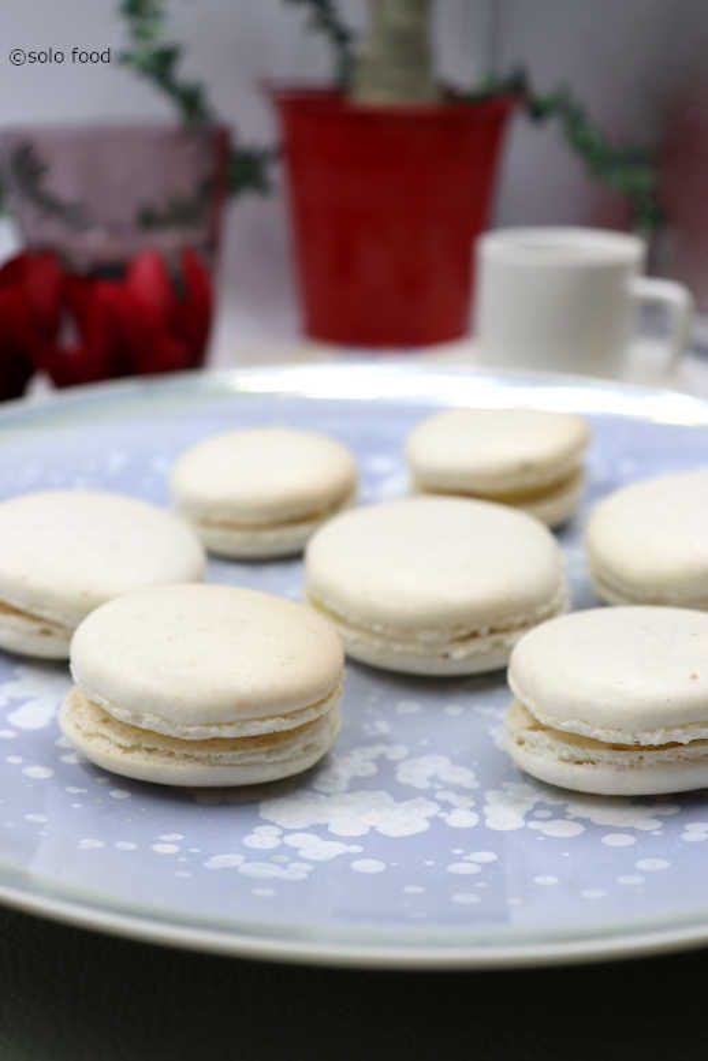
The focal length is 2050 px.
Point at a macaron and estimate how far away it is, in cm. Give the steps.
Position in the image: (204, 686)
Edges: (70, 691), (341, 686)
Size in the image = √((341 − 70)² + (691 − 686)²) = 271 px
Physical size ≈ 4.4 cm
Distance from the camera = focal length × physical size ÷ size in the image = 2050 × 4.4 ÷ 271 = 33.3 cm
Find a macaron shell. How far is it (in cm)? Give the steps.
Position in the image: (193, 755)
Edges: (62, 731), (321, 755)
Size in the image = √((321 − 62)² + (755 − 731)²) = 260 px
Physical size ≈ 4.3 cm
Distance from the camera = focal length × physical size ÷ size in the image = 2050 × 4.3 ÷ 260 = 33.9 cm
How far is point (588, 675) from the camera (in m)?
0.336
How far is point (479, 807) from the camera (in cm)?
33.5
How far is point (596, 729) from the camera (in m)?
0.332
